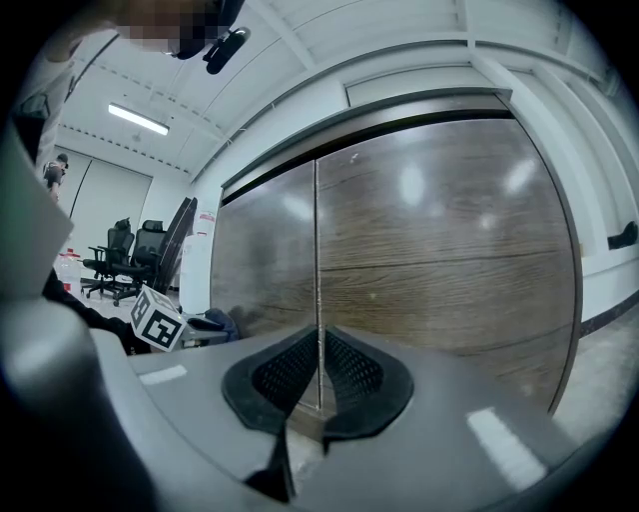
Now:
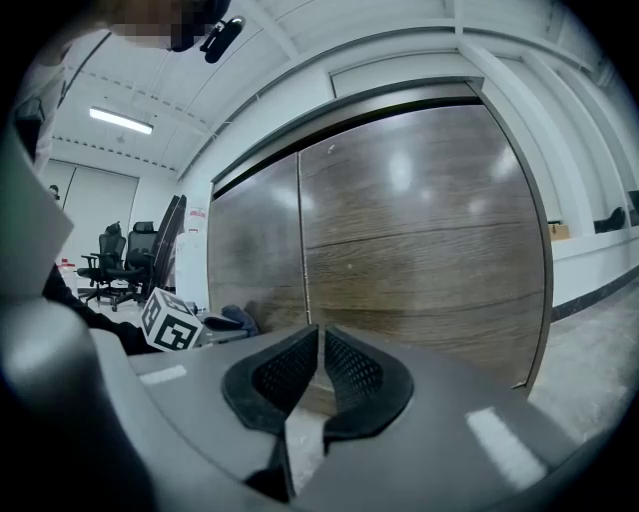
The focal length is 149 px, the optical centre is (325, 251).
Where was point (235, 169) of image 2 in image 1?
[245, 175]
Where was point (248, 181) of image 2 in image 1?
[259, 189]
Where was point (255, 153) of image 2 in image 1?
[267, 160]
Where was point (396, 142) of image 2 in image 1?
[422, 154]
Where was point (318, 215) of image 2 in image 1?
[333, 230]
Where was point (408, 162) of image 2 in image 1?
[436, 177]
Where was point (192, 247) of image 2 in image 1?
[199, 250]
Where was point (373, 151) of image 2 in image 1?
[397, 163]
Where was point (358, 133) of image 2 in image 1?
[382, 143]
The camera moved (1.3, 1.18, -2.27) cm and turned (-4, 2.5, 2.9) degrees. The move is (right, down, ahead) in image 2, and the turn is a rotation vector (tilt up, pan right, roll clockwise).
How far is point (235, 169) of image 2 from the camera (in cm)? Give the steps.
In image 1: (245, 175)
Lens distortion: too large to triangulate
Depth ≈ 37.4 cm
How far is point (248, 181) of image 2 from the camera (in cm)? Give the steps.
In image 1: (259, 189)
Lens distortion: too large to triangulate
Depth ≈ 34.0 cm
